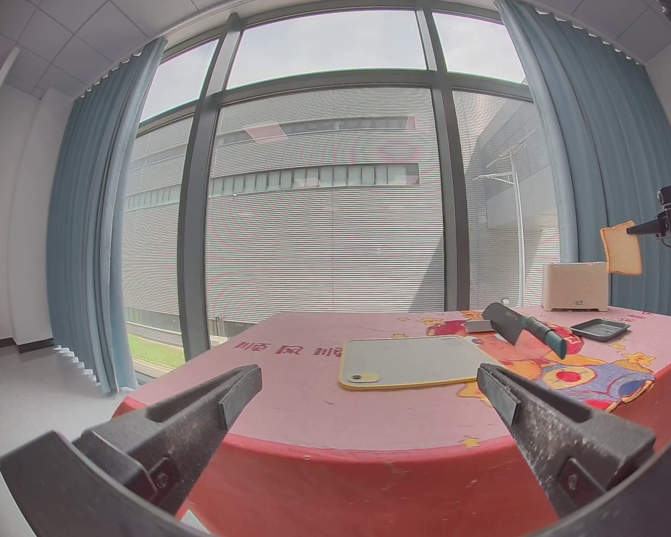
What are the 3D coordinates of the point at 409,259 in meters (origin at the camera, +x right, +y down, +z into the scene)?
(0.357, -0.042, 1.076)

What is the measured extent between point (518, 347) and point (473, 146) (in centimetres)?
111.3

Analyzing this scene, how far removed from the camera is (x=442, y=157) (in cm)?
99.8

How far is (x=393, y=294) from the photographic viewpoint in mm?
1093

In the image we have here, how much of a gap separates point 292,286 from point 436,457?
1.07m

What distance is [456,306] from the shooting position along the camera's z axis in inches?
37.18

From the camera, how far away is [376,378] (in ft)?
0.97

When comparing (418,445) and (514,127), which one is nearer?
(418,445)

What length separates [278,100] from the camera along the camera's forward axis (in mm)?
1176

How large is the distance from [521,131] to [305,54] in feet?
4.69

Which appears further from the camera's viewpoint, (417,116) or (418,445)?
(417,116)

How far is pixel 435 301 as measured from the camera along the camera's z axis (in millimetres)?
1058

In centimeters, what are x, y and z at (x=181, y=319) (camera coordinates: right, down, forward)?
(-83.6, 27.9, 111.6)

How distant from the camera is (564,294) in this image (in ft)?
1.70

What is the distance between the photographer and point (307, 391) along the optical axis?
272 millimetres

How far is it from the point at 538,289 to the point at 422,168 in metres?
0.91

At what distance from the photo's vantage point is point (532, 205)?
0.94 metres

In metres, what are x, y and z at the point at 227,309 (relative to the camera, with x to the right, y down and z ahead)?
(-0.610, 0.230, 1.239)

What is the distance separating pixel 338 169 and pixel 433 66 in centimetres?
84.8

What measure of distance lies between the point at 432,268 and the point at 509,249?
0.44m
